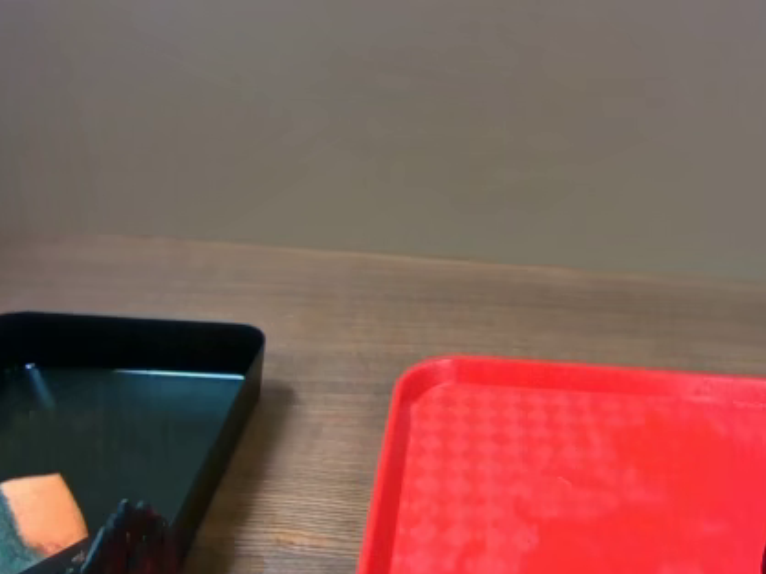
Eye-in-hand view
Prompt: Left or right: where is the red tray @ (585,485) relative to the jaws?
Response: The answer is right.

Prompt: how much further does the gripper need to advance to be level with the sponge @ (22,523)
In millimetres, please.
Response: Around 110 mm forward.

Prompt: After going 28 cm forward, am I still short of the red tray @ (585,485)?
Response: nope

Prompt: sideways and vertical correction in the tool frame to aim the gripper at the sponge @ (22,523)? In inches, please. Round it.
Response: Move the gripper 7 in left and 4 in down.

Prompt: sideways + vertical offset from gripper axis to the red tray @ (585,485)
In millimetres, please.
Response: Go 68 mm right and 161 mm down.

